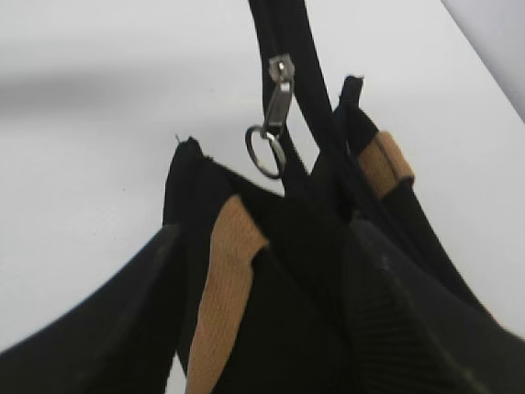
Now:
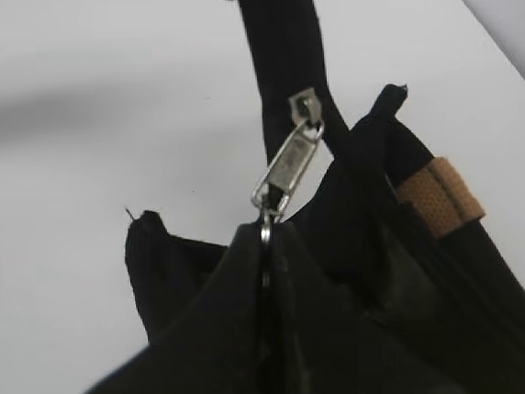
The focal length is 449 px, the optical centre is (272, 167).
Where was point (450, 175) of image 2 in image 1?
[390, 146]
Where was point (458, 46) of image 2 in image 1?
[438, 62]
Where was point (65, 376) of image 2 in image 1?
hidden
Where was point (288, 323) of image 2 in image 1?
on the gripper
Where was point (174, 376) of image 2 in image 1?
on the gripper
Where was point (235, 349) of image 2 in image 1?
on the gripper
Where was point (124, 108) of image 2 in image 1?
[135, 95]
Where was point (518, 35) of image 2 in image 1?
[494, 56]
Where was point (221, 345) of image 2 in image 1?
on the gripper
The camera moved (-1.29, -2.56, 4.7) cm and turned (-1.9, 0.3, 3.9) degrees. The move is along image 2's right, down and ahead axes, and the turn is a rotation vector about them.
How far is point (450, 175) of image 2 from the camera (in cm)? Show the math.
Match in image 1: (390, 146)
Lens distortion: small
With the camera's turn undone = (390, 146) rotated by (1.9, -0.3, -3.9) degrees = (386, 123)
Disparity in x = 386 - 450 = -64 px
Pixels from centre = 386 - 272 = 114 px
Depth = (focal length * move right - pixels from centre * move ahead) / disparity = (449 * (-1.29) - 114 * 4.7) / (-64) = (-579.21 - 535.8) / (-64) = -1115.01 / (-64) = 17.4 cm
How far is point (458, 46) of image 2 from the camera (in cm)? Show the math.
Match in image 1: (438, 62)
Lens distortion: small
With the camera's turn undone = (438, 62) rotated by (1.9, -0.3, -3.9) degrees = (429, 35)
Disparity in x = 429 - 458 = -29 px
Pixels from centre = 429 - 272 = 157 px
Depth = (focal length * move right - pixels from centre * move ahead) / disparity = (449 * (-1.29) - 157 * 4.7) / (-29) = (-579.21 - 737.9) / (-29) = -1317.11 / (-29) = 45.4 cm
